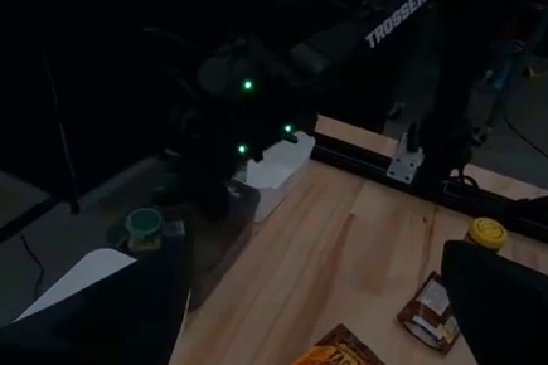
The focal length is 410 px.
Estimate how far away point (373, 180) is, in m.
0.806
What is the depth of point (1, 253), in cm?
163.1
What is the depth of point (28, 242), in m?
1.693
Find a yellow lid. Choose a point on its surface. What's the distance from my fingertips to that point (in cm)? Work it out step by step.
Where the fingertips would meet: at (322, 262), depth ≈ 11.0 cm
Yellow lid: at (488, 232), depth ≈ 56.0 cm
Ahead = object depth − fingertip depth = 56.0 − 11.0 = 45.0 cm
Right of the fingertips ≈ 27.1 cm
Down from the fingertips ≈ 3.7 cm
Distance = √(ahead² + right² + down²) = √(45.0² + 27.1² + 3.7²) = 52.7 cm
